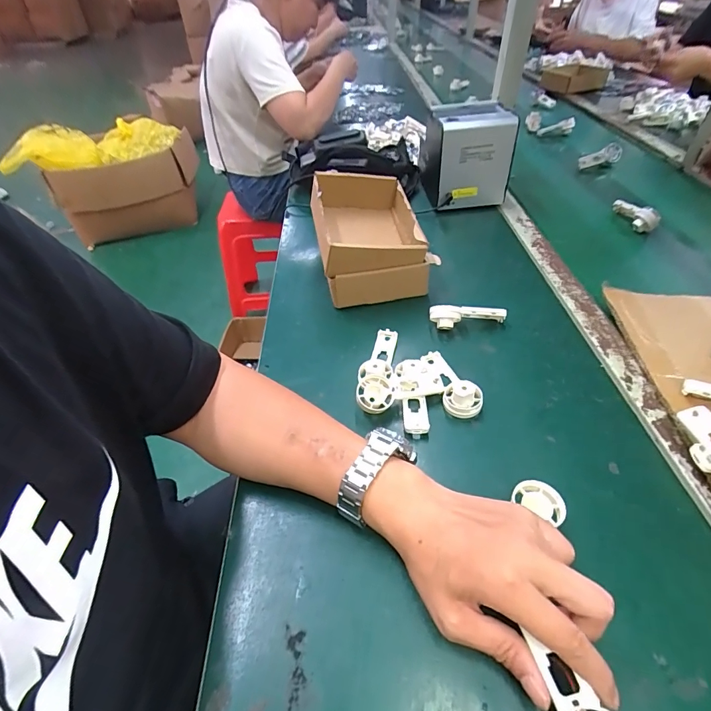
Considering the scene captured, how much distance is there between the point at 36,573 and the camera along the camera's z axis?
214 millimetres

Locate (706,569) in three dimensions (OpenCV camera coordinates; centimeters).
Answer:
(26.3, 16.0, 30.0)

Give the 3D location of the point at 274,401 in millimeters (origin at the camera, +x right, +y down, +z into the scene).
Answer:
(-76, 43, 373)

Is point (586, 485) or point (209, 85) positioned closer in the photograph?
point (586, 485)

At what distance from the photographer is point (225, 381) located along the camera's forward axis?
0.375 meters

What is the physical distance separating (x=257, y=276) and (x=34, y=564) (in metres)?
1.712

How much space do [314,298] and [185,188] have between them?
1.875m

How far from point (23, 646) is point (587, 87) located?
188.3cm

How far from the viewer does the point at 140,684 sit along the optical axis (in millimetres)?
286

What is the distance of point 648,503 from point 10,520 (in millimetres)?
443

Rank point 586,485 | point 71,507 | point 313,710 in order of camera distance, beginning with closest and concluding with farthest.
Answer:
point 71,507 → point 313,710 → point 586,485

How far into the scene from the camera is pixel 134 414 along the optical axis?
31.1cm

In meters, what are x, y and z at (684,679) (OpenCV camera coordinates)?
(0.214, 0.211, 0.261)

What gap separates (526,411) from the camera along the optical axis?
422mm

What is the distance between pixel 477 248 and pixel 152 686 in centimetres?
64.8

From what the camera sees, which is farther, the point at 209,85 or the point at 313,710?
the point at 209,85

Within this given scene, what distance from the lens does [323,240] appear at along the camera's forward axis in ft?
1.696

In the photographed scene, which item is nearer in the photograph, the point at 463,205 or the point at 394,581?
the point at 394,581

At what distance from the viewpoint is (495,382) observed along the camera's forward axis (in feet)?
1.484

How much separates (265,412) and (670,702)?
343 mm

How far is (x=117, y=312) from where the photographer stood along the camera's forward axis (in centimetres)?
29.4

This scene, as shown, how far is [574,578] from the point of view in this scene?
24.4 cm

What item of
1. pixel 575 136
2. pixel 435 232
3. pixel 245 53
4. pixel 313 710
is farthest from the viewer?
pixel 575 136
